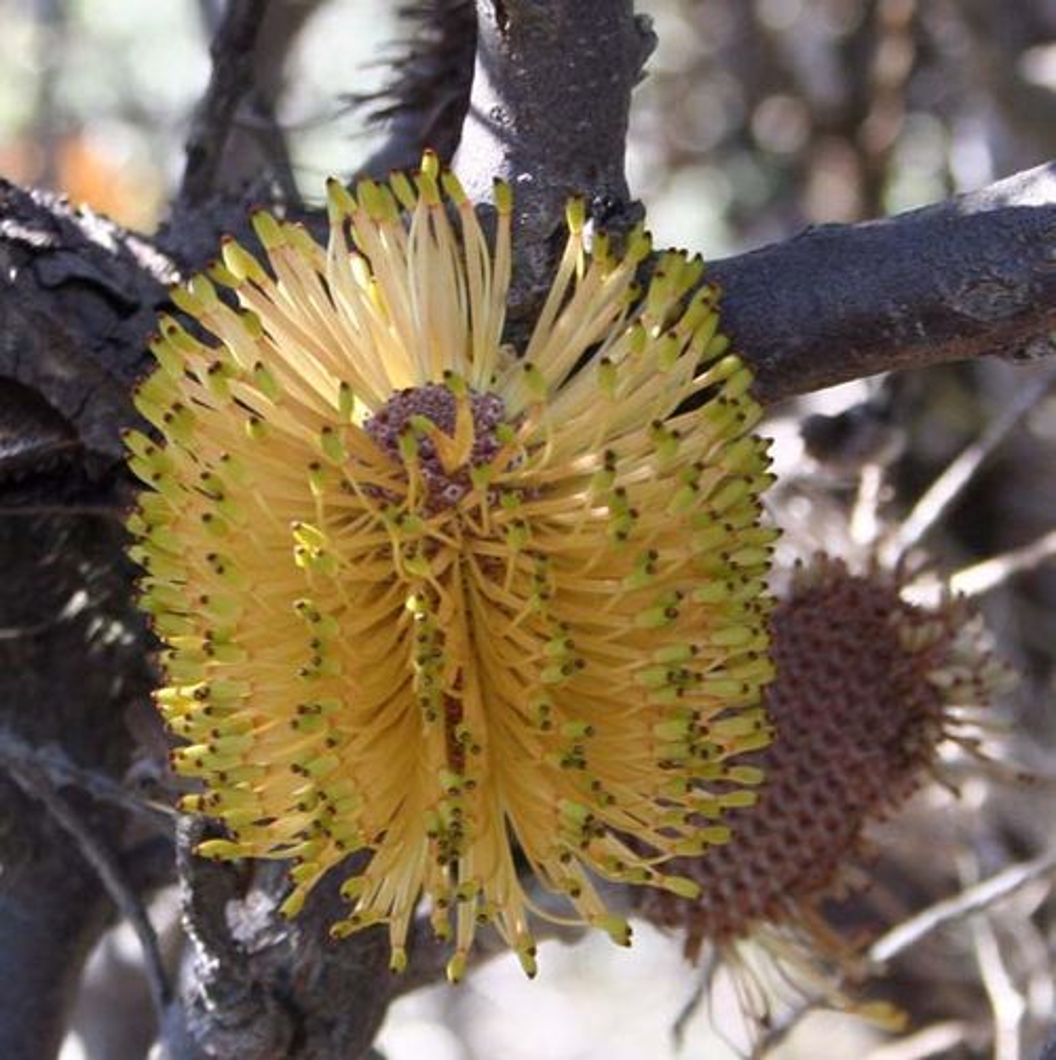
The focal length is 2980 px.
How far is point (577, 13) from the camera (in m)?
0.317
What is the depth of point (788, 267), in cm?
31.2
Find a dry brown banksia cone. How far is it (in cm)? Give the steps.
Pixel: (835, 754)
Endpoints: (729, 949), (915, 607)
Size in pixels = √((915 − 729)² + (949 − 607)²) = 389 px
Physical size ≈ 4.8 cm
Depth = focal length × physical size / size in pixels = 2980 × 4.8 / 389 = 36.8 cm
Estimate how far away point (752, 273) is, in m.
0.314
